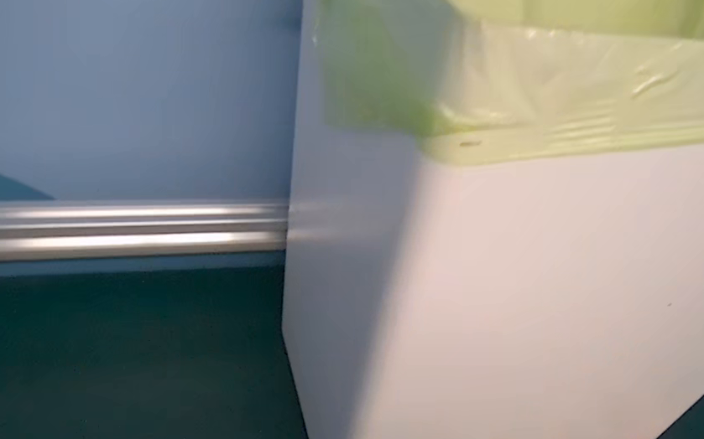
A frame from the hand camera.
(1) What is the Euclidean distance between pixel [198, 286] and pixel [632, 73]?
A. 236 mm
B. 402 mm
C. 81 mm
D. 138 mm
Solution: B
(2) Determine whether pixel [636, 343] is positioned at a distance of less than 100 mm from the camera.
A. Yes
B. No
Solution: B
(3) how far away is pixel [470, 350] from pixel [0, 205]
A. 688 mm
B. 1345 mm
C. 352 mm
Solution: C
(4) depth of pixel [470, 350]
A. 501 mm
B. 270 mm
Solution: B
(5) Pixel [0, 205] nearer to the lens than pixel [632, 73]?
A. No
B. Yes
Solution: A
(6) depth of pixel [198, 286]
A. 365 mm
B. 721 mm
C. 513 mm
Solution: C
(7) So how far away from us is pixel [268, 74] in this picture?
A. 147 mm
B. 461 mm
C. 83 mm
D. 261 mm
Solution: B
(8) Estimate the distance from the camera to pixel [95, 43].
A. 412 mm
B. 891 mm
C. 191 mm
Solution: A
